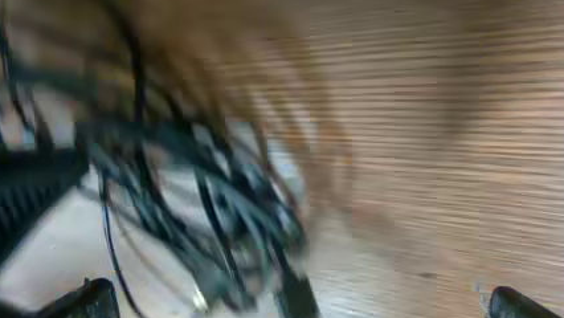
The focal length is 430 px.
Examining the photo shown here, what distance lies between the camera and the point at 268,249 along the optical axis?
0.188 m

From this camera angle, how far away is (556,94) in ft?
0.327

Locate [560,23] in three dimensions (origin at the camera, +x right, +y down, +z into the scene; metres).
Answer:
(0.063, -0.030, 0.092)

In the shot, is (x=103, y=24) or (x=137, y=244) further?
(x=137, y=244)

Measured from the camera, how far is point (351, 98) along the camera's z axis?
0.427ft

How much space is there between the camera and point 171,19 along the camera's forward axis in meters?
0.151

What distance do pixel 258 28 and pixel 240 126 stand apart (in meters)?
0.040

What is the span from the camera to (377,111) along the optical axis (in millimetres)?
128

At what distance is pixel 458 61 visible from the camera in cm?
10.8

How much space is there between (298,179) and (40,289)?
34.8 centimetres

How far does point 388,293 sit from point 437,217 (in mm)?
46

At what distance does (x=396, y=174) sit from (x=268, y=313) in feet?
0.395

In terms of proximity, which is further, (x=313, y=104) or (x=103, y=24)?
(x=103, y=24)

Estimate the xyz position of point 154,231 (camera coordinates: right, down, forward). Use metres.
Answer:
(-0.068, 0.038, 0.234)

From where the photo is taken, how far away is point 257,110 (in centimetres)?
15.3

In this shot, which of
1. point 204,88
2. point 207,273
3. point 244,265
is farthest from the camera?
point 207,273

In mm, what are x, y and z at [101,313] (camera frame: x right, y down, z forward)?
(-36, 31, 90)

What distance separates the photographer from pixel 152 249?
24.8cm

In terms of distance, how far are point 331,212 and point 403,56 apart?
6.7 cm

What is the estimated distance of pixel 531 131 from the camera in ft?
0.352

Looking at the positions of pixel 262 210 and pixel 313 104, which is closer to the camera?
pixel 313 104

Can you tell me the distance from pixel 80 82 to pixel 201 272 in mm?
112

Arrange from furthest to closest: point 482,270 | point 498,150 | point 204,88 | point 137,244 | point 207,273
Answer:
1. point 137,244
2. point 207,273
3. point 204,88
4. point 482,270
5. point 498,150
